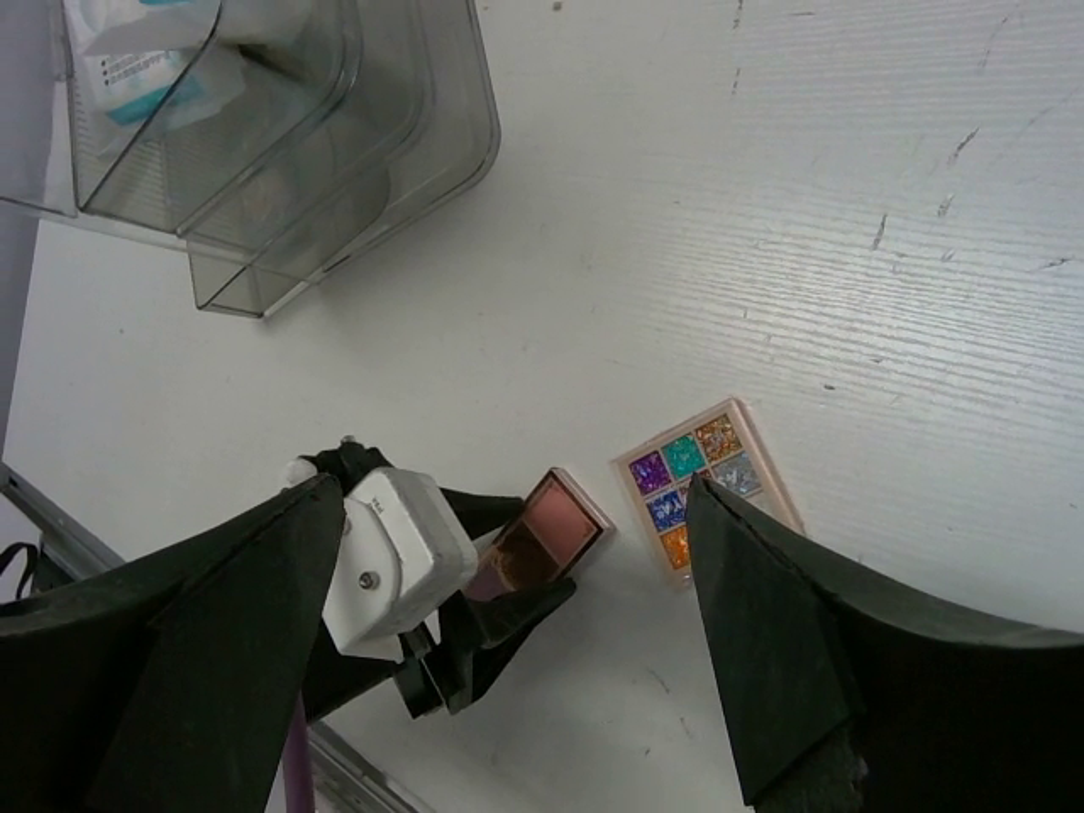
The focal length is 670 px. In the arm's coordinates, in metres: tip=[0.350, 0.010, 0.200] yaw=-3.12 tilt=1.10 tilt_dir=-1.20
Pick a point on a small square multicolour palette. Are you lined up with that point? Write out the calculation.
Small square multicolour palette: pixel (717, 444)
Where the gripper would land if it went straight down: (751, 489)
Error right in the image ~ -0.015 m
Error up in the image ~ 0.021 m
Image right, in the arm's axes = (cos(yaw), sin(yaw)) = (cos(-3.12), sin(-3.12)) = (-1.000, -0.022)
Image up, in the arm's axes = (-sin(yaw), cos(yaw)) = (0.022, -1.000)
Move = error right * image right + error up * image up = -0.015 * (-1.000, -0.022) + 0.021 * (0.022, -1.000) = (0.015, -0.021) m
Goal = tip + move = (0.350, 0.010) + (0.015, -0.021) = (0.365, -0.011) m
Length of the move = sqrt(0.015**2 + (-0.021)**2) = 0.026 m
Lined up (within 0.02 m)? 0.026 >= 0.02, so no
